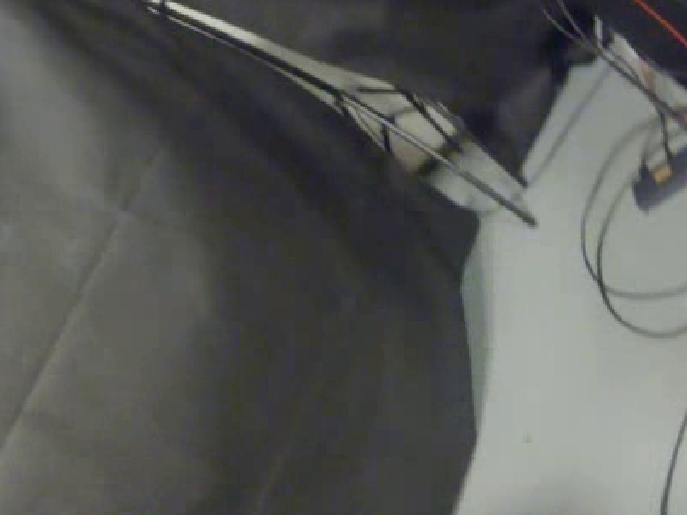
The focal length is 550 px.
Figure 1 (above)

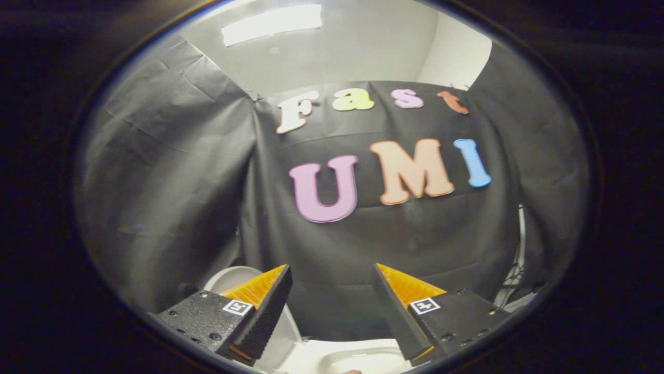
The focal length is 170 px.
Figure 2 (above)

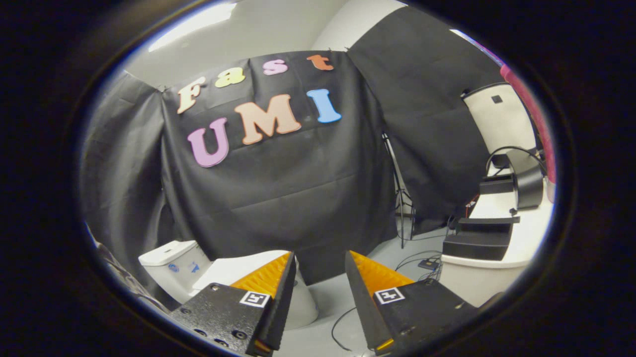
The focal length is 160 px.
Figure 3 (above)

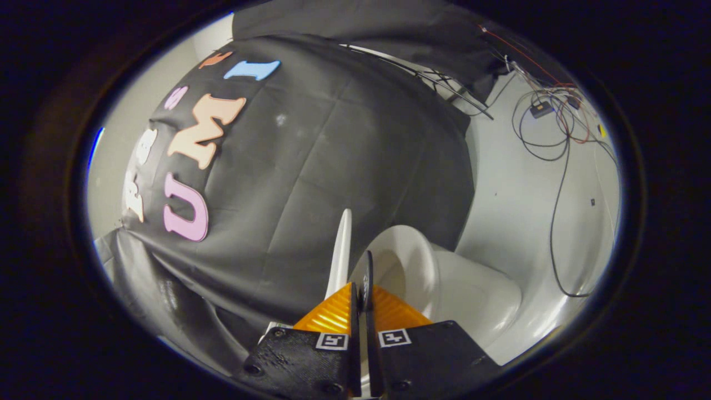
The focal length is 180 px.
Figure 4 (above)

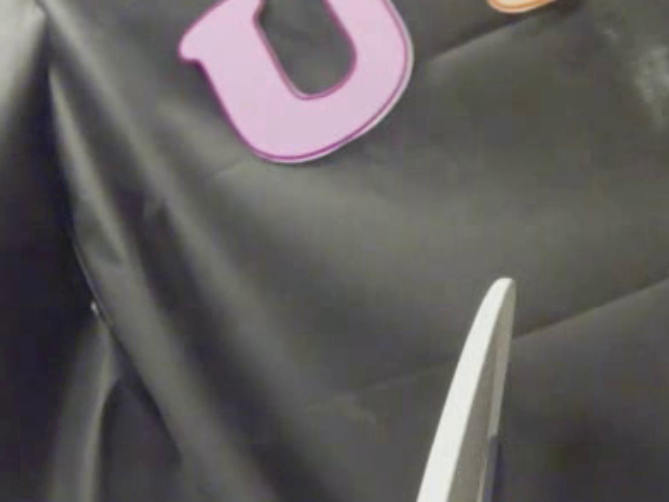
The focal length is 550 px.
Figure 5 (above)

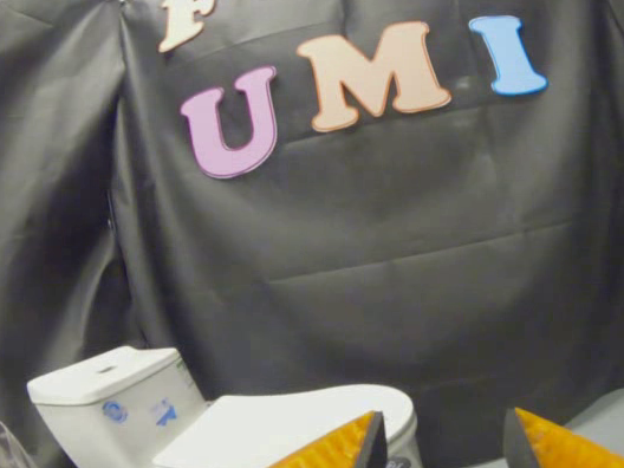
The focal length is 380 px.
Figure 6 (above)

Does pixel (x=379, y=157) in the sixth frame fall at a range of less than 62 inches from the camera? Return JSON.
{"value": true}
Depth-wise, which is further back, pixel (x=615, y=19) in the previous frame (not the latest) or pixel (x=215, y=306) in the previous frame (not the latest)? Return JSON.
{"value": "pixel (x=215, y=306) in the previous frame (not the latest)"}
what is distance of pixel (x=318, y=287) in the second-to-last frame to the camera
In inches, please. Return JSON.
{"value_in": 24.2}
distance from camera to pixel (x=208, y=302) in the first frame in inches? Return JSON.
{"value_in": 27.0}
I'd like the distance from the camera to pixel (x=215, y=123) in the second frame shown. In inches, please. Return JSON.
{"value_in": 27.0}
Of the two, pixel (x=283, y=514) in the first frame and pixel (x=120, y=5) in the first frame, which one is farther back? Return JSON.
{"value": "pixel (x=120, y=5) in the first frame"}
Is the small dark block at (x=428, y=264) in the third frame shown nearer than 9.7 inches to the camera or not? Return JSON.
{"value": false}
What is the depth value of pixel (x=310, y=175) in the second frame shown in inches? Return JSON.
{"value_in": 29.8}
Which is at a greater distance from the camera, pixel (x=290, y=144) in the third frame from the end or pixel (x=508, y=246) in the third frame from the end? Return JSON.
{"value": "pixel (x=290, y=144) in the third frame from the end"}
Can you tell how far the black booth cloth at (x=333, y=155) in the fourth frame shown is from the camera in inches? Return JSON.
{"value_in": 20.1}
